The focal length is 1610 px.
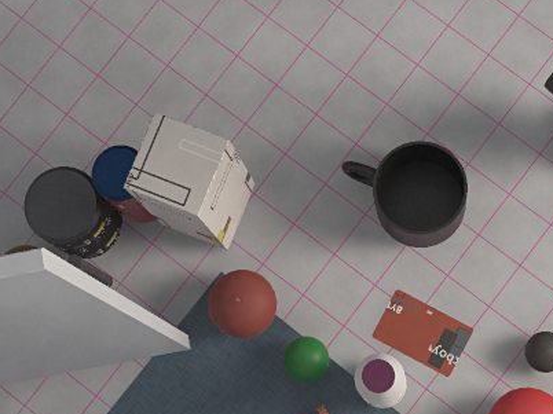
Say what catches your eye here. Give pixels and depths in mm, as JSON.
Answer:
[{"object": "box", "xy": [190, 180], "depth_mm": 1405}, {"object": "ball", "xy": [306, 359], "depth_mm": 1531}, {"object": "card", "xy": [423, 333], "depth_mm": 1569}]

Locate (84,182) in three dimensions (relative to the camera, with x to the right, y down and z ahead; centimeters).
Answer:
(-18.0, -2.3, 151.4)

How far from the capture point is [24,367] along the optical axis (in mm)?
1488

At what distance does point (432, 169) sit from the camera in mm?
1592

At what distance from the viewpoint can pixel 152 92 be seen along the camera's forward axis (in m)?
1.637

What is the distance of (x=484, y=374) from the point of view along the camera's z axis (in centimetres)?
155.7

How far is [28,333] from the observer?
4.153ft

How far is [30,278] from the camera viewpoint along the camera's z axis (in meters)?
1.019

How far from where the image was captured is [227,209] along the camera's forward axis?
1.521 meters

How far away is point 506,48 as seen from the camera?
1610 mm
